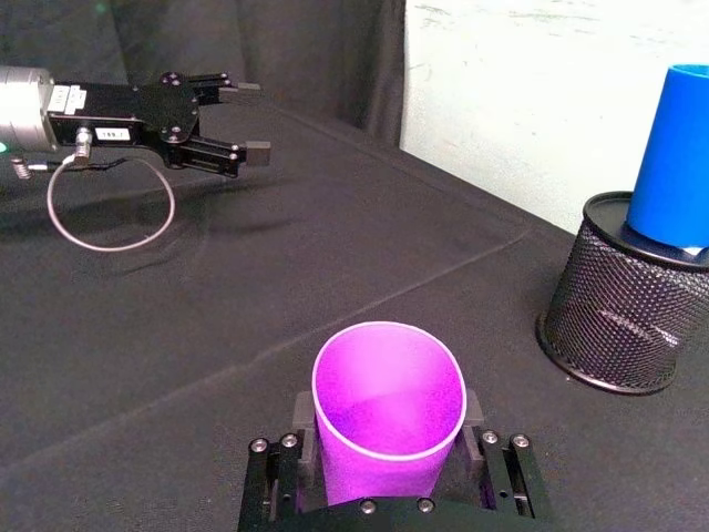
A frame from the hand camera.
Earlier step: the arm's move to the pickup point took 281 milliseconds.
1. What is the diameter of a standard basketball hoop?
18 inches (about 46 cm)
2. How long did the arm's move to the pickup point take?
It took 281 milliseconds.
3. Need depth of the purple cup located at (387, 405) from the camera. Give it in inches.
7.0 inches or so.
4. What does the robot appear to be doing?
Holding or moving a cup
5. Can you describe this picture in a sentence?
A gripper holds a purple cup above a dark cloth surface, with a blue cylindrical object on a black mesh container to the right and another robot gripper at the upper left.
